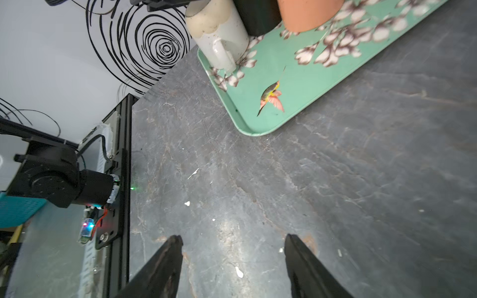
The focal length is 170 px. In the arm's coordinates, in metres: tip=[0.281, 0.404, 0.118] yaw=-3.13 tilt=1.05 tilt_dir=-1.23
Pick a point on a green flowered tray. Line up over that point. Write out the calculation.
Green flowered tray: at (320, 55)
Where the gripper would land: (280, 243)
Gap right in the image ≈ 0.089 m
Gap up in the image ≈ 0.214 m
Image right, in the arm's axes = (cos(yaw), sin(yaw)) = (cos(-3.13), sin(-3.13)) = (-1.000, -0.012)
Image up, in the arm's axes = (-sin(yaw), cos(yaw)) = (0.012, -1.000)
Move = gap right × image right + gap up × image up = 0.089 × (-1.000, -0.012) + 0.214 × (0.012, -1.000) = (-0.086, -0.215) m
Goal = tip + move = (0.281, 0.404) + (-0.086, -0.215) = (0.195, 0.189) m
Distance to move = √((-0.086)² + (-0.215)²) = 0.232 m
Lined up before moving (within 0.02 m)? 0.232 ≥ 0.02, so no
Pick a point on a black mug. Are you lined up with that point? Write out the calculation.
Black mug: at (259, 13)
Where the gripper would land: (280, 243)
Gap right in the image ≈ 0.023 m (as if seen from straight overhead; perspective puts the point's pixel left of the landing spot)
Gap up in the image ≈ 0.317 m
Image right, in the arm's axes = (cos(yaw), sin(yaw)) = (cos(-3.13), sin(-3.13)) = (-1.000, -0.012)
Image up, in the arm's axes = (-sin(yaw), cos(yaw)) = (0.012, -1.000)
Move = gap right × image right + gap up × image up = 0.023 × (-1.000, -0.012) + 0.317 × (0.012, -1.000) = (-0.019, -0.317) m
Goal = tip + move = (0.281, 0.404) + (-0.019, -0.317) = (0.262, 0.087) m
Distance to move = √((-0.019)² + (-0.317)²) = 0.318 m
Lined up (within 0.02 m)? 0.318 ≥ 0.02, so no
